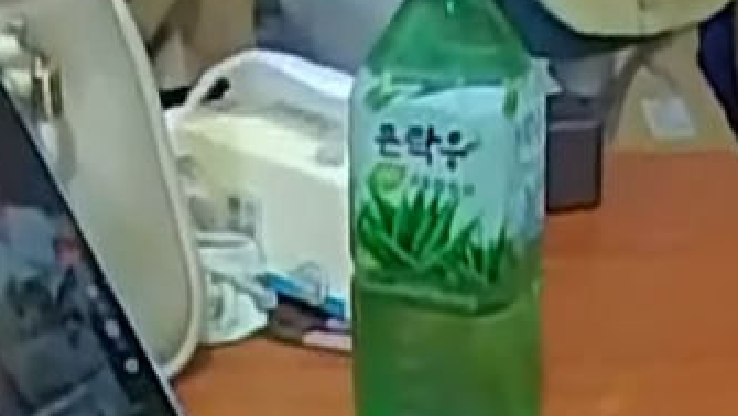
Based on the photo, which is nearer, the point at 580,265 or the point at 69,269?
the point at 69,269

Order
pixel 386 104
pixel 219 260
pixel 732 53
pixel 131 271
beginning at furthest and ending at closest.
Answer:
pixel 732 53 → pixel 219 260 → pixel 131 271 → pixel 386 104

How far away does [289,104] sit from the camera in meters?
0.73

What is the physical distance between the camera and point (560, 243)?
2.539ft

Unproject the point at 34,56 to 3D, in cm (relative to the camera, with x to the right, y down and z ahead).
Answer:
(-11.9, -5.4, 59.2)

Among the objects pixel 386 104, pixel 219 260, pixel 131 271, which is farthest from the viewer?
pixel 219 260

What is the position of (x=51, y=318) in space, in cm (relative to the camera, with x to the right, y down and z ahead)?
(-10.9, 3.8, 57.0)

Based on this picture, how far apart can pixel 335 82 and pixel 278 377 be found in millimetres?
128

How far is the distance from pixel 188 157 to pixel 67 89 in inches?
6.07

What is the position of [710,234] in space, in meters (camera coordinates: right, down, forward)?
(0.166, 0.013, 0.794)

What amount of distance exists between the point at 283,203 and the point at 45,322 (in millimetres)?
177

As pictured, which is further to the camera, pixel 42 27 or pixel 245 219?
pixel 245 219

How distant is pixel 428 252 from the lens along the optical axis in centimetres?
55.7

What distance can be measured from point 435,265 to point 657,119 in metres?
1.46

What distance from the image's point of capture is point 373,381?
22.82 inches

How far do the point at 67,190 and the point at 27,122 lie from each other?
28 mm

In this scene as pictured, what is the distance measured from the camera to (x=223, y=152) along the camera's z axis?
74.1 centimetres

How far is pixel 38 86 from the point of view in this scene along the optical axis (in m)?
0.59

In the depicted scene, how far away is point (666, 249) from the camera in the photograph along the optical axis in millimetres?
787

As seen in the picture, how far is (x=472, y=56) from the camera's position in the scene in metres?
0.58

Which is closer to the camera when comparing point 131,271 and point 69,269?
point 69,269

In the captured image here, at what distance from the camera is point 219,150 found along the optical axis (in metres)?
0.74

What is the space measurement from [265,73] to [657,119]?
130.7cm
